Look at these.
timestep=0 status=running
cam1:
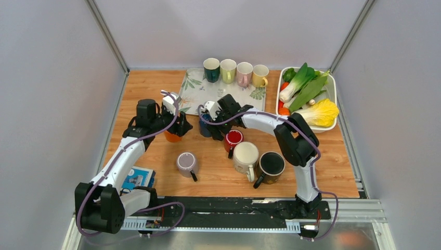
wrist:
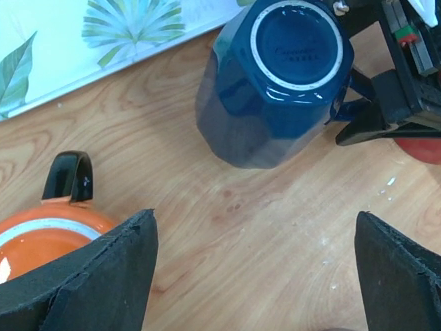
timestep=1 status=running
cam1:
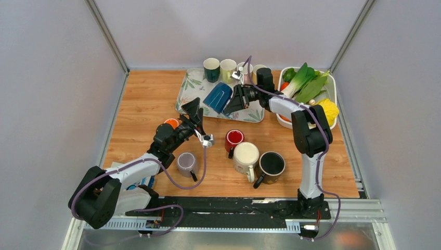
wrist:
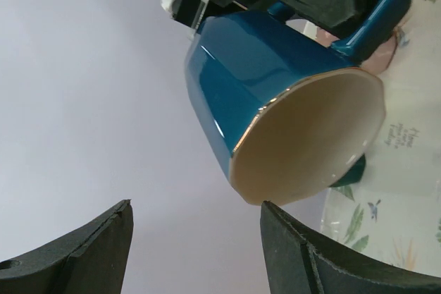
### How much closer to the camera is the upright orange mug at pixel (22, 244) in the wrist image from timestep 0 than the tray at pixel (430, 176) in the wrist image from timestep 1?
12.5 cm

